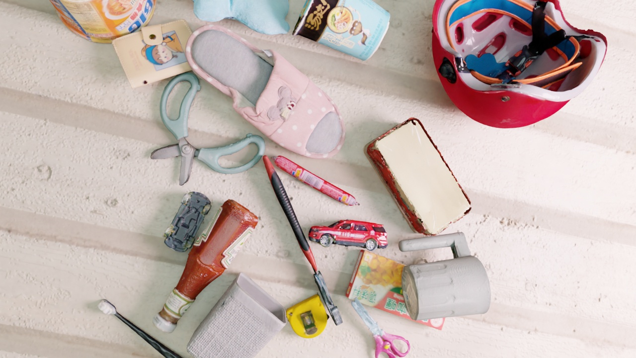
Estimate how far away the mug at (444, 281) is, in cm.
66.6
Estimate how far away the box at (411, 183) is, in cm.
69.0
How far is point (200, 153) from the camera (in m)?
0.677
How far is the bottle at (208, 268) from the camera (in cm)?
65.7
